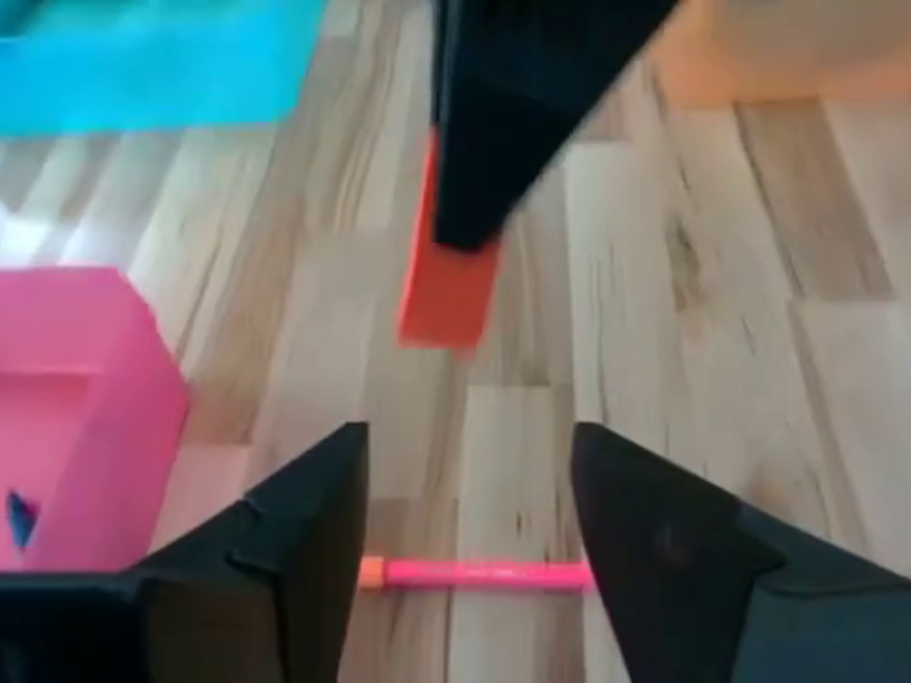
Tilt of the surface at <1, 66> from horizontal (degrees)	89
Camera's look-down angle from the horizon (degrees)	58
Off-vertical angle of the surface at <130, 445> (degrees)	7
